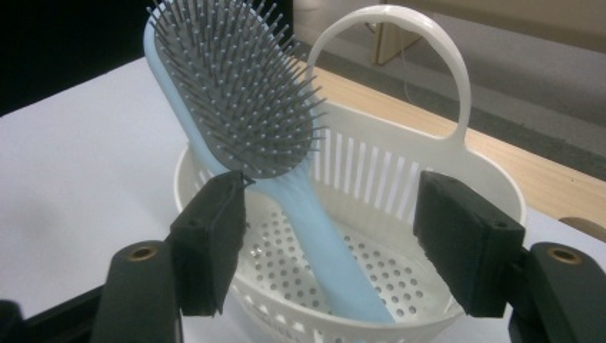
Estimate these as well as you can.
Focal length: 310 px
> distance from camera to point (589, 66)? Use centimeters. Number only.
170.7
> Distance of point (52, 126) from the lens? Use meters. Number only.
0.346
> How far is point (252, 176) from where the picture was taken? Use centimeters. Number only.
15.8
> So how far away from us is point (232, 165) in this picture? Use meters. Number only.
0.155
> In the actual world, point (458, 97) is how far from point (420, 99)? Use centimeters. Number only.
18.4
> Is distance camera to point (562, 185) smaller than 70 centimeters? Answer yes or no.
yes
